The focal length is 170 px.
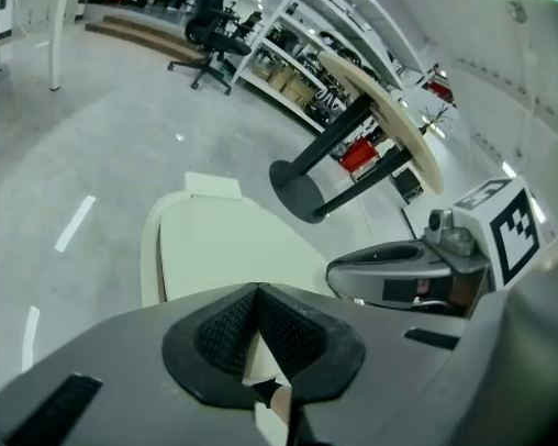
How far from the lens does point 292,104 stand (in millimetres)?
1895

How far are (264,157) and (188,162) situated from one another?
0.59 metres

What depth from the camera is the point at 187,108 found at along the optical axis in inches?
34.44

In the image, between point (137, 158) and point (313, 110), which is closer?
point (137, 158)

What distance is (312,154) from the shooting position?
881mm

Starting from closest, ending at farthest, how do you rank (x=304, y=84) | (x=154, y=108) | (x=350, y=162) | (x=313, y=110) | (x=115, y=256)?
(x=115, y=256), (x=154, y=108), (x=304, y=84), (x=313, y=110), (x=350, y=162)

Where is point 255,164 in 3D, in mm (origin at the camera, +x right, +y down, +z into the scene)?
(-152, -393, 1053)

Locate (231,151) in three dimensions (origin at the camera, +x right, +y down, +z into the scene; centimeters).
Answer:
(-29.6, -45.7, 95.8)

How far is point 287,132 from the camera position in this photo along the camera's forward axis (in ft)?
5.57

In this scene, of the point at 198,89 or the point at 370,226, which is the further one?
the point at 370,226

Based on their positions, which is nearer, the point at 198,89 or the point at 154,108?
the point at 154,108

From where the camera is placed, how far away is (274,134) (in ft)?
4.80

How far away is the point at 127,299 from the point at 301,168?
1014mm

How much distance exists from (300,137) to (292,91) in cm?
71.4

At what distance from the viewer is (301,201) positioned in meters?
1.19

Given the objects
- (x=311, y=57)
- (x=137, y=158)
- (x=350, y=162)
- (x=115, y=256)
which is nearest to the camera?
(x=115, y=256)

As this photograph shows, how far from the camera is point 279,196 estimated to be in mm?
1058

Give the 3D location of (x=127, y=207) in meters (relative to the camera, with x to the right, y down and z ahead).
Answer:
(-0.545, -0.046, 0.453)

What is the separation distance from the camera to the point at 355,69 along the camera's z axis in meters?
0.42

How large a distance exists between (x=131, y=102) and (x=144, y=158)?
1.628ft

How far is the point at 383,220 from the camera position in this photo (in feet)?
8.26

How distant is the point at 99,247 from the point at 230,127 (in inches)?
43.53

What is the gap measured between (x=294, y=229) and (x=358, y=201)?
144.8 cm
